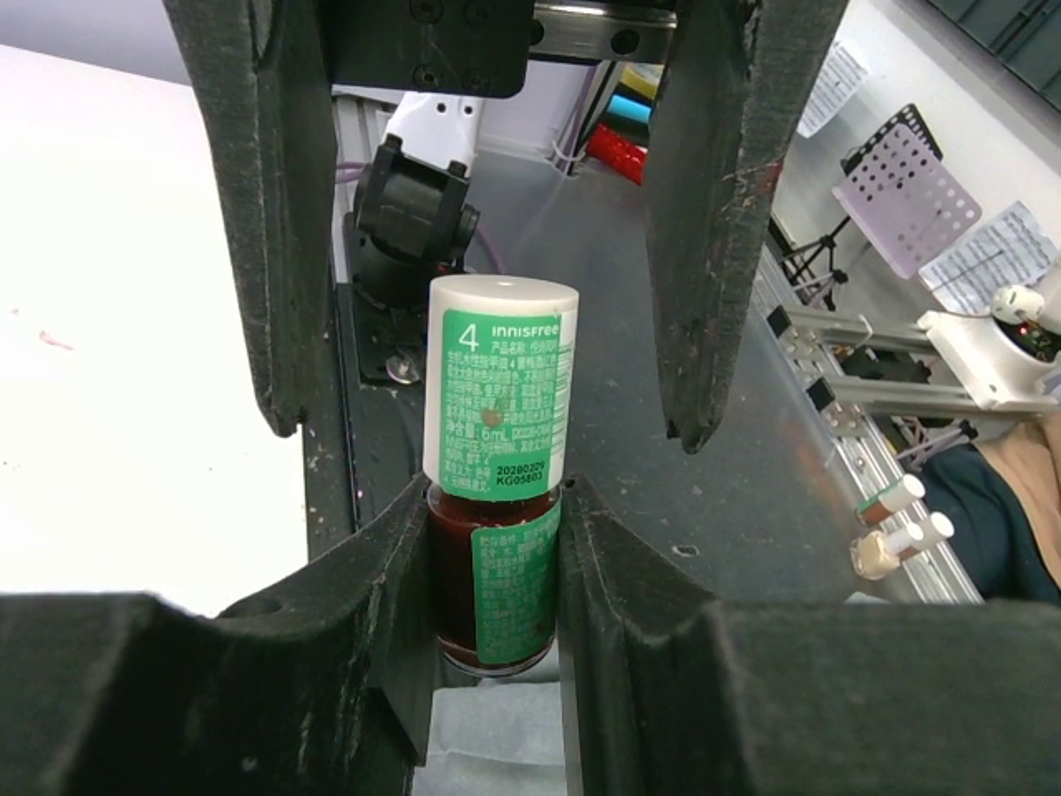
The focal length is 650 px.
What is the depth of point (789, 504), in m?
0.616
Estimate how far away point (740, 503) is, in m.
0.591
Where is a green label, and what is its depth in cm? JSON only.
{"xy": [514, 559], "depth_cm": 10.8}
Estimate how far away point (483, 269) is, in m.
0.647
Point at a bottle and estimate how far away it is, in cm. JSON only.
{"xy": [499, 330], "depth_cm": 9.2}
